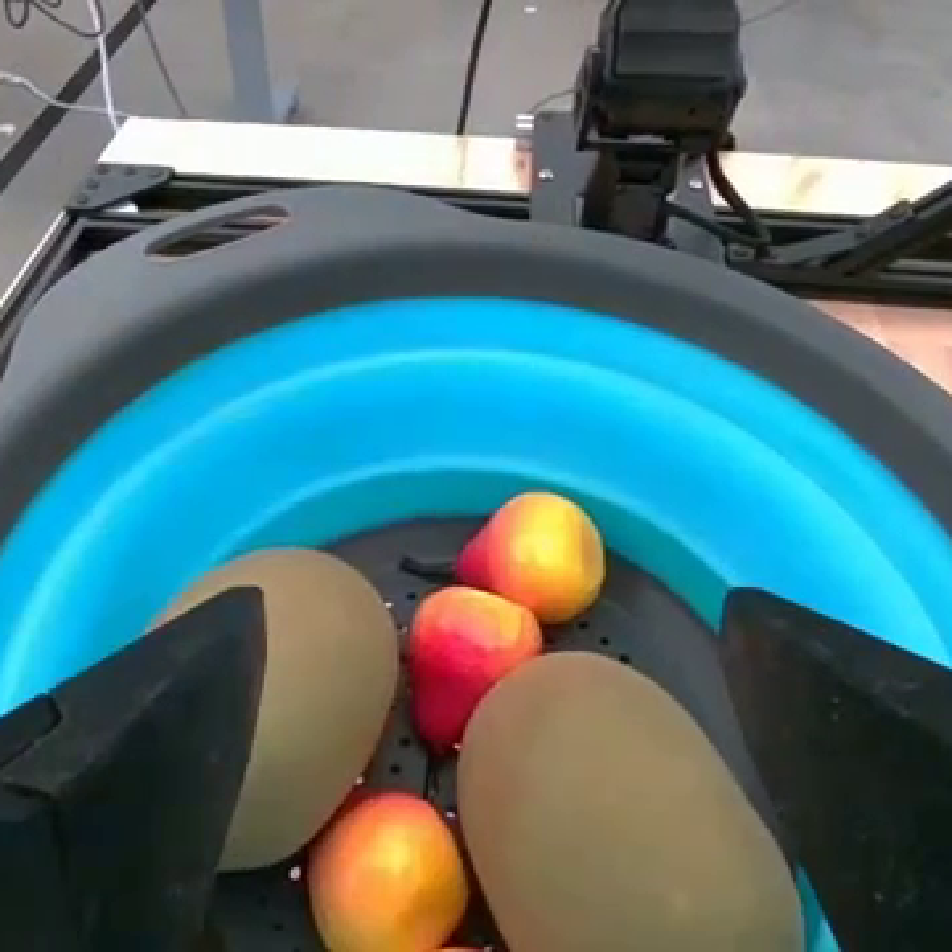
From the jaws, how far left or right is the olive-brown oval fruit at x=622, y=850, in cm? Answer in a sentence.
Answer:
The lateral shift required before the jaws line up with the olive-brown oval fruit at x=622, y=850 is 2.2 centimeters right.
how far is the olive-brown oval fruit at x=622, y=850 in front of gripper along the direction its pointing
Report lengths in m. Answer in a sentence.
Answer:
The olive-brown oval fruit at x=622, y=850 lies ahead of the gripper tips, along the gripper axis, by 0.013 meters.
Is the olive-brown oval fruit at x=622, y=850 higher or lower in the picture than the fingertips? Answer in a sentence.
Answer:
The olive-brown oval fruit at x=622, y=850 is lower in the picture.
